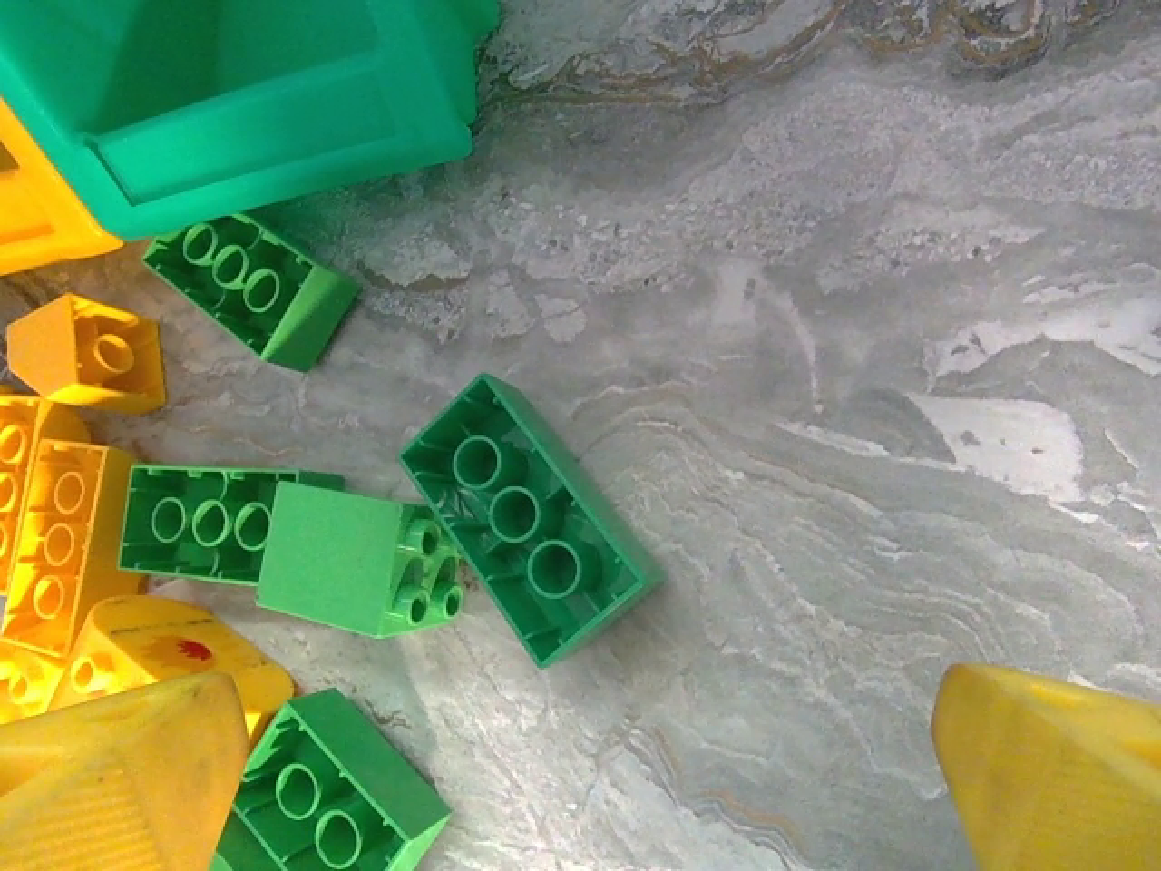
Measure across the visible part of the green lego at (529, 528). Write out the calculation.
Real size ≈ 6.5 cm
Opposite edges: (441, 415), (606, 625)
Size in the image = sqrt((606 - 441)^2 + (625 - 415)^2) = 267 px
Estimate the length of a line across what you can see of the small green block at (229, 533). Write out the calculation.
Real size ≈ 3.1 cm
Opposite edges: (226, 583), (234, 469)
Size in the image = sqrt((234 - 226)^2 + (583 - 469)^2) = 114 px
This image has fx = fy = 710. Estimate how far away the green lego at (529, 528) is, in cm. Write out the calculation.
Distance = focal length * real size / size in the image = 710 * 6.5 / 267 = 17.3 cm
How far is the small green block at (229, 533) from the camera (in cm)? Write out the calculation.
Distance = focal length * real size / size in the image = 710 * 3.1 / 114 = 19.3 cm
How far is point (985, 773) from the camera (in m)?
0.084
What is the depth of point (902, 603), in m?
0.155
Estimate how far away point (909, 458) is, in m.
0.158
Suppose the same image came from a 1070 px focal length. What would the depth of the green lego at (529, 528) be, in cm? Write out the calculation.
Distance = focal length * real size / size in the image = 1070 * 6.5 / 267 = 26.0 cm
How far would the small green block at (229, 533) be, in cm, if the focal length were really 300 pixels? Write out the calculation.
Distance = focal length * real size / size in the image = 300 * 3.1 / 114 = 8.2 cm
